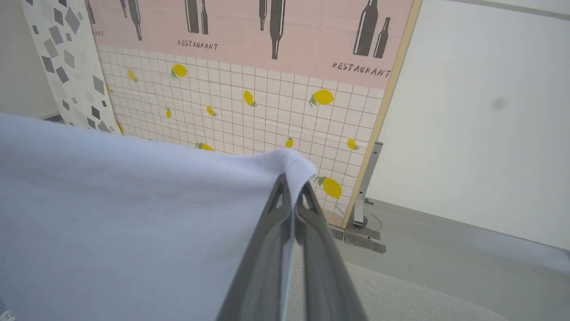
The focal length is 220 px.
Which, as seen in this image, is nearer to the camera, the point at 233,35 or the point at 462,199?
the point at 233,35

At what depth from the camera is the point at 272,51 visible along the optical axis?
730 millimetres

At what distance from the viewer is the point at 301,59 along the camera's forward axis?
0.71 meters

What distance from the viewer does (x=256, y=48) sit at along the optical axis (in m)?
0.74

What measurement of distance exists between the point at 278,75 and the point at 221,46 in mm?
233

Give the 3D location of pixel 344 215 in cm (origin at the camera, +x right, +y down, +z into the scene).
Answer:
(25.1, 23.9, 94.3)

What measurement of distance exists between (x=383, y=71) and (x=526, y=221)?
91.0 centimetres

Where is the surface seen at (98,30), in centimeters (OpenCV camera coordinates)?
(-81.3, -56.1, 91.2)

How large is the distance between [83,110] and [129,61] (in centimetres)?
57.3

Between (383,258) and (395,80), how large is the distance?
0.67 m

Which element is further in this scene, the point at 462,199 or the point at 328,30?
the point at 462,199

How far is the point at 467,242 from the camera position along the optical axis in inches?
38.45

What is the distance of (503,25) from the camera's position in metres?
0.63

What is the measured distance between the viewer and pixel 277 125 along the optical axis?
85.3cm

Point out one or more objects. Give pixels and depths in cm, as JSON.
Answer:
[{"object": "white wall", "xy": [480, 111], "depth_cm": 75.4}]

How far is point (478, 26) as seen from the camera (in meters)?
0.65

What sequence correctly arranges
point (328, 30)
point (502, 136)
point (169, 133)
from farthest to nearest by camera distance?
point (169, 133), point (502, 136), point (328, 30)

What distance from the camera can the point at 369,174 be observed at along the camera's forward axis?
3.228 ft
